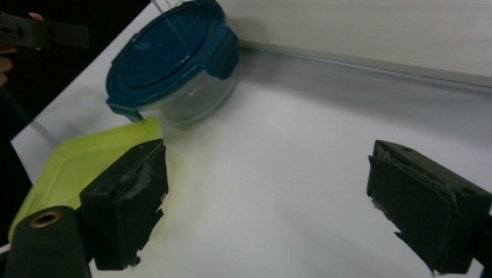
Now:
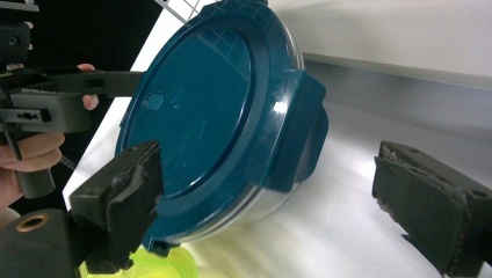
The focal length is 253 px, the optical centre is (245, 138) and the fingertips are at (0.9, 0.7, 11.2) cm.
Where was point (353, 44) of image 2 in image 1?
[261, 37]
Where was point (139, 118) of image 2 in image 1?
[131, 55]
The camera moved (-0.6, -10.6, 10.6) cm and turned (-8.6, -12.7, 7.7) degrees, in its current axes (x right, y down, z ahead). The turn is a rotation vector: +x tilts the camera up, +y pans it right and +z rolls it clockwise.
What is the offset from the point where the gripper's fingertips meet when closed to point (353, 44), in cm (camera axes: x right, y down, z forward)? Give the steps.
Same point in image 1: (261, 37)
Lens distortion: small
With the camera's turn undone = (261, 37) rotated by (8.6, 12.7, -7.7) degrees = (304, -20)
Shift in y = -20 − 44 = -64 px
Pixels from centre = -20 − 138 = -158 px
Depth = (focal length × move down − pixels from centre × move ahead) ÷ shift = (253 × (-10.6) − (-158) × 10.6) ÷ (-64) = (-2681.8 − (-1674.8)) ÷ (-64) = -1007 ÷ (-64) = 15.7 cm
Right of the camera = (x − centre x) × depth ÷ focal length = (353 − 245) × 15.7 ÷ 253 = 6.7 cm
Down from the camera = (y − centre y) × depth ÷ focal length = (44 − 138) × 15.7 ÷ 253 = -5.8 cm
Offset = (right, down, depth) − fingertips = (6.7, -5.8, 15.7) − (0.9, 0.7, 11.2) = (5.8, -6.5, 4.5) cm
Between the fingers? no
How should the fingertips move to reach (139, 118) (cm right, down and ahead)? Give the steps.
Same point in image 1: (131, 55)
Lens distortion: small
With the camera's turn undone = (131, 55) rotated by (8.6, 12.7, -7.7) degrees = (177, 31)
Shift in y = 31 − 118 = -87 px
Pixels from centre = 31 − 138 = -107 px
Depth = (focal length × move down − pixels from centre × move ahead) ÷ shift = (253 × (-10.6) − (-107) × 10.6) ÷ (-87) = (-2681.8 − (-1134.2)) ÷ (-87) = -1547.6 ÷ (-87) = 17.8 cm
Right of the camera = (x − centre x) × depth ÷ focal length = (139 − 245) × 17.8 ÷ 253 = -7.5 cm
Down from the camera = (y − centre y) × depth ÷ focal length = (118 − 138) × 17.8 ÷ 253 = -1.4 cm
Offset = (right, down, depth) − fingertips = (-7.5, -1.4, 17.8) − (0.9, 0.7, 11.2) = (-8.4, -2.1, 6.6) cm
Between the fingers? no
